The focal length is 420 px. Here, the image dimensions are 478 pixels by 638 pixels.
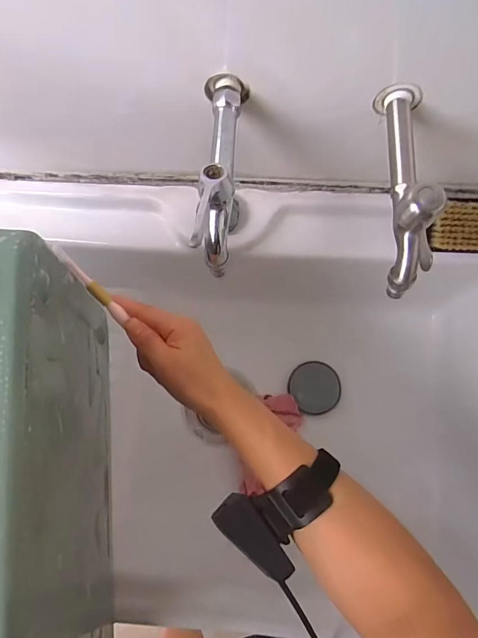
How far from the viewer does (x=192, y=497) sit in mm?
607

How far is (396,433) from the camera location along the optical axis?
654 millimetres

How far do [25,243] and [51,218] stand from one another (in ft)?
1.101

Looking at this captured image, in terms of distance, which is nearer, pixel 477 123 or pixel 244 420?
pixel 244 420

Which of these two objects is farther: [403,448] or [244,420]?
[403,448]

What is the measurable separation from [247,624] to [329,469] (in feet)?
0.827

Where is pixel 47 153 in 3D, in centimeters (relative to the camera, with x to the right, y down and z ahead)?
(-28.4, -24.5, 62.7)

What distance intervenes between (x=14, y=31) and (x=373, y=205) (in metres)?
0.530

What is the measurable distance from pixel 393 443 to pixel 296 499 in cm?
39.5

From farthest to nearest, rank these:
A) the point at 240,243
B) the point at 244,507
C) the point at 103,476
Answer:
the point at 240,243 → the point at 103,476 → the point at 244,507

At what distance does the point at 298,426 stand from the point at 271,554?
341 millimetres

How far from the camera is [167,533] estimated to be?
59.0cm

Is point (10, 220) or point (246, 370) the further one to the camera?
point (246, 370)

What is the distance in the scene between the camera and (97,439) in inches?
17.55

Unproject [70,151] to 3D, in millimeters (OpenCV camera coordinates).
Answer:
(-249, -248, 626)

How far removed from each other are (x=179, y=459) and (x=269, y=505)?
31.7 centimetres

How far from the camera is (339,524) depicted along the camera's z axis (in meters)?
0.312

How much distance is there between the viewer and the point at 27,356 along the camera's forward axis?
0.243 metres

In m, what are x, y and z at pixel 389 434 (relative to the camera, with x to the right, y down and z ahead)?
(0.236, 0.181, 0.661)

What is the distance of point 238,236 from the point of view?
51.9 cm

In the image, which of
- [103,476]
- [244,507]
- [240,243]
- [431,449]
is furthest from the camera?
[431,449]

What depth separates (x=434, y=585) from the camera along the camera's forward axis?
11.35 inches

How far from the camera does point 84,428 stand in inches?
17.24
